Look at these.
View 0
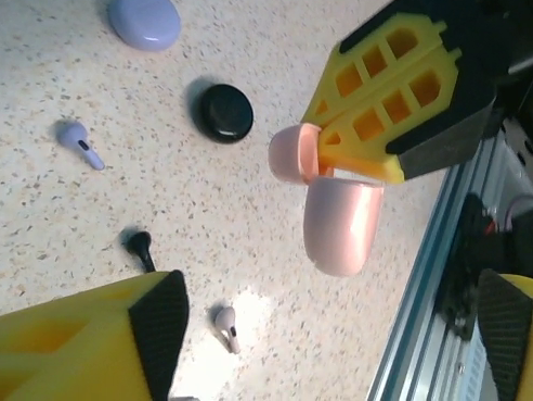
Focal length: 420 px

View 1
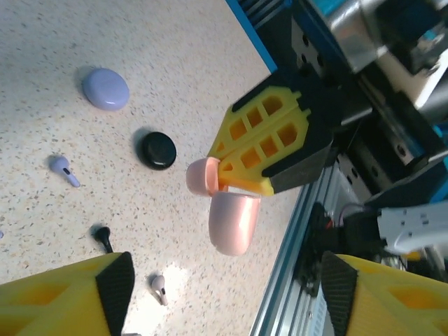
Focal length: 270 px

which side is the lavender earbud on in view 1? left
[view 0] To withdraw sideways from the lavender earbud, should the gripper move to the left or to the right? right
